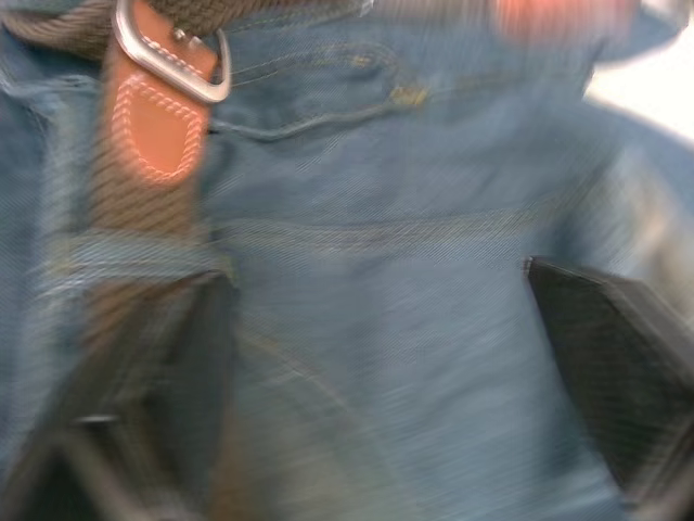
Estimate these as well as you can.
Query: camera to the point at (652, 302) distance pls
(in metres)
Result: Approx. 0.071 metres.
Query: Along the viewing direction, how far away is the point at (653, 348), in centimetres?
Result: Approx. 6.1 centimetres.
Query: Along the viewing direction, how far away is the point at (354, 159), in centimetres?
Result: Approx. 20.3 centimetres.
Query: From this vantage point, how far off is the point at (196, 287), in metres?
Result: Approx. 0.080 metres.
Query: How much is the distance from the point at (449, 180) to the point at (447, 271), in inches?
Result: Approx. 2.1 inches.
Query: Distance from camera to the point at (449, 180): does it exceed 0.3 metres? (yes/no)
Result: No.
